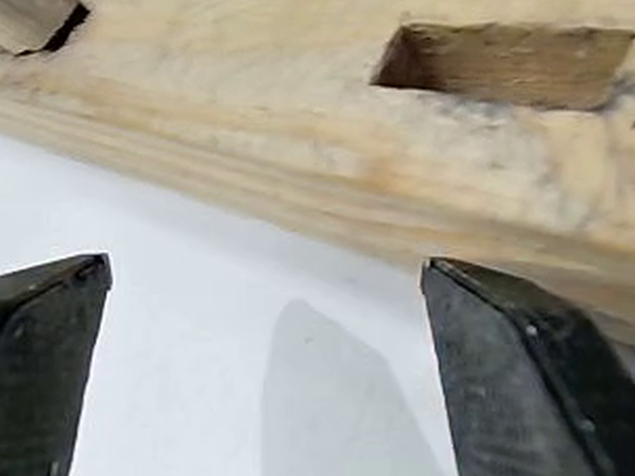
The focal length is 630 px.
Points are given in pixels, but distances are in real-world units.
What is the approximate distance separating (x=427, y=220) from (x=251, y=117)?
0.042 meters

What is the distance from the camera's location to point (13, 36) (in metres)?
0.174

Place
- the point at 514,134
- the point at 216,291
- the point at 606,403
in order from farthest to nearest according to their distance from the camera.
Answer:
the point at 216,291, the point at 514,134, the point at 606,403

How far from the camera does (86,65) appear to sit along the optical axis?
16.4 cm

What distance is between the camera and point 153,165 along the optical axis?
6.40 inches

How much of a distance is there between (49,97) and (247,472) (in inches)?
4.43

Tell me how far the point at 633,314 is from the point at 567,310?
2.7 centimetres

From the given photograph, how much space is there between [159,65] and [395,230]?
0.243 feet

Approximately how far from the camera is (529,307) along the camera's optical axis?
7.1 cm

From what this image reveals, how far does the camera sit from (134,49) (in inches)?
6.21

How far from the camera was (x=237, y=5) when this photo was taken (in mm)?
146

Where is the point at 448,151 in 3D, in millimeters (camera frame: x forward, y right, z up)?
(96, 20, 13)

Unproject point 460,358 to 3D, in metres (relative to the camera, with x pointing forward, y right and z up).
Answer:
(0.081, 0.018, -0.015)

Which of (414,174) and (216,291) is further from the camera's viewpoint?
(216,291)

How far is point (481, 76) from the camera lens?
0.382ft

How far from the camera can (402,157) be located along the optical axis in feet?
0.329

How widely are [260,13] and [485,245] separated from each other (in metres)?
0.076

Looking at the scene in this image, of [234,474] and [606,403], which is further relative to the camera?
[234,474]

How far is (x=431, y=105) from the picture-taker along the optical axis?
103mm

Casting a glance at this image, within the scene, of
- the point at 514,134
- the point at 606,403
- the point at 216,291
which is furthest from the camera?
the point at 216,291

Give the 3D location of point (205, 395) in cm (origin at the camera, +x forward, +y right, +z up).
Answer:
(13.3, -2.4, -3.4)

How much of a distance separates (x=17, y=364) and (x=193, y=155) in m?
0.077
